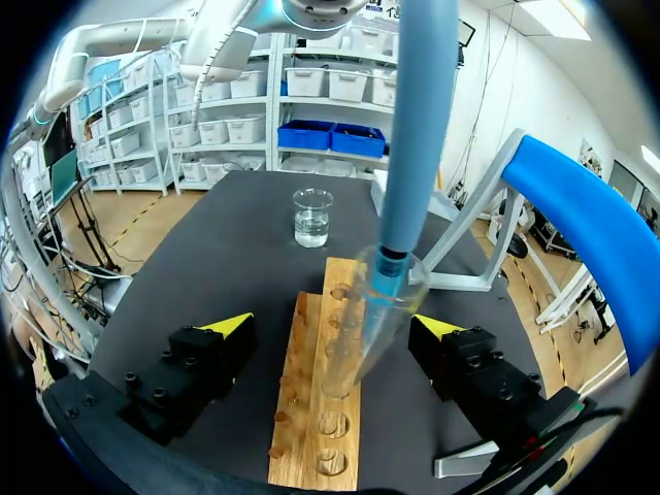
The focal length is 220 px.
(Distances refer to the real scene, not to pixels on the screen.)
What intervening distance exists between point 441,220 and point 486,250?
1.730 metres

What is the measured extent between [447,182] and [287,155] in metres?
1.816

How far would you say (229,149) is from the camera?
5.360ft

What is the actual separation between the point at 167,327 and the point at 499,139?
303.0 cm

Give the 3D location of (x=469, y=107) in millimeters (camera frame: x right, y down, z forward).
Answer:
(1445, -1418, 1670)

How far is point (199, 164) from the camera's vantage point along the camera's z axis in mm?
1798

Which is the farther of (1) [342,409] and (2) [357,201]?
(2) [357,201]

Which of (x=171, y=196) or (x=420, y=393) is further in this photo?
(x=171, y=196)

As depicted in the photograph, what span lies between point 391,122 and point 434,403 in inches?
89.32

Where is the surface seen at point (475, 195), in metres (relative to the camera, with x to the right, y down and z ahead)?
(0.179, -0.057, 0.229)

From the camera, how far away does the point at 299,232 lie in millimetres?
362

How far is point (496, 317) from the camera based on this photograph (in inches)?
10.78

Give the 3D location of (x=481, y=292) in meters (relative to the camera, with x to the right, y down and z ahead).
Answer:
(0.262, 0.093, 0.318)

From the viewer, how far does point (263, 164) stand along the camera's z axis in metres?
1.850

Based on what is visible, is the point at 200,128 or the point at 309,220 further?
the point at 200,128

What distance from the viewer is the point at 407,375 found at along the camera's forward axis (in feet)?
0.687

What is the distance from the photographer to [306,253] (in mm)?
362

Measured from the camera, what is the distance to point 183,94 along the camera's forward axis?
1316mm

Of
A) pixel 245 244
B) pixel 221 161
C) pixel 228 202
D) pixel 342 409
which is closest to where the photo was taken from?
pixel 342 409

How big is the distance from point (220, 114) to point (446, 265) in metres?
2.535

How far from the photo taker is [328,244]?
384 millimetres

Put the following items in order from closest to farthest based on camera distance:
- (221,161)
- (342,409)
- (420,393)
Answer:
(342,409) → (420,393) → (221,161)

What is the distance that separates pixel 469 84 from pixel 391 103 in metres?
1.189
